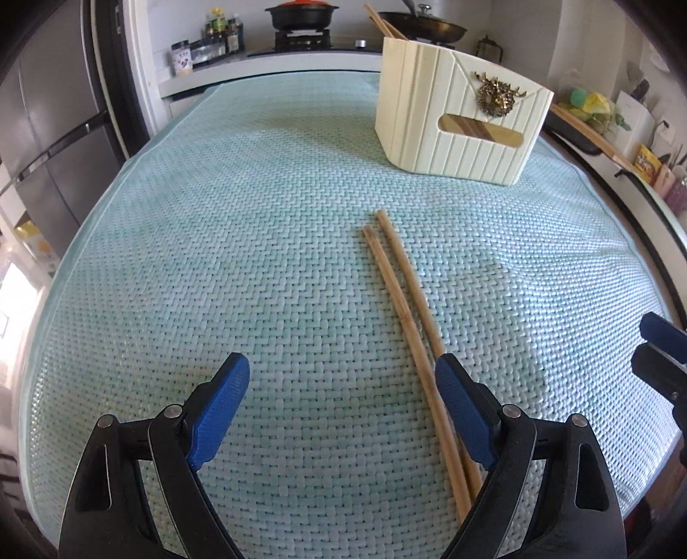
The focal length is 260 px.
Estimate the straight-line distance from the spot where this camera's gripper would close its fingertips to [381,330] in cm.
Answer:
2.6

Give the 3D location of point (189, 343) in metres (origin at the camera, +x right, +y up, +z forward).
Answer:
(-0.086, -0.033, 0.130)

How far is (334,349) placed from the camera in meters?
0.13

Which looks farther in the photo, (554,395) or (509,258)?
(509,258)

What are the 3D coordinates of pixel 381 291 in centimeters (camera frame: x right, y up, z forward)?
(2.3, -0.4, 15.4)

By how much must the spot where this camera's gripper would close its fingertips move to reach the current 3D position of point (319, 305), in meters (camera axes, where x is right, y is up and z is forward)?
(-0.012, 0.023, 0.018)

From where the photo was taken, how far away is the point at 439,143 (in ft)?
0.67

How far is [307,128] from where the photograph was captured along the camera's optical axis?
28.6cm

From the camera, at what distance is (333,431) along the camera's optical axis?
109 millimetres

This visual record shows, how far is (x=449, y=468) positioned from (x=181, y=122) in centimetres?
55.5

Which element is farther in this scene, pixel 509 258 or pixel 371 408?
pixel 509 258

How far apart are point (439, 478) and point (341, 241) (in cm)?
15.2

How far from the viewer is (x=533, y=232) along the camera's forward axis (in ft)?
0.65

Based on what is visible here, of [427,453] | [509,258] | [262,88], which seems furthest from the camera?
[262,88]

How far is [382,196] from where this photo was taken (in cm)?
20.9

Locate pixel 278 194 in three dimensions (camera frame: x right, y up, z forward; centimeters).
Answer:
(-5.2, 7.4, 20.6)

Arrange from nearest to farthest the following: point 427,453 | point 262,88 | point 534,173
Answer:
point 427,453 < point 534,173 < point 262,88

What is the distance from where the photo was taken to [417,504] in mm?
87

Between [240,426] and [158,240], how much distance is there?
15.9 centimetres

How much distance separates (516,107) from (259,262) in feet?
0.84

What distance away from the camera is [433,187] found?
8.65 inches

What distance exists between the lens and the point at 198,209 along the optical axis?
7.69 inches

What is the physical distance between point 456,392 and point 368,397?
1.77 inches

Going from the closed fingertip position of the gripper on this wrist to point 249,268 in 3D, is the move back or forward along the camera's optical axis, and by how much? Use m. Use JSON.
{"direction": "forward", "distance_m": 0.031}

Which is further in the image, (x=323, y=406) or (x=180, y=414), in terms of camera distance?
(x=323, y=406)

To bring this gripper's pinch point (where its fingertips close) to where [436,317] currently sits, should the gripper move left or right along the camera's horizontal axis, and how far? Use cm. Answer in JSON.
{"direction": "right", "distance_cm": 5.5}

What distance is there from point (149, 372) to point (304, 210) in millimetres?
155
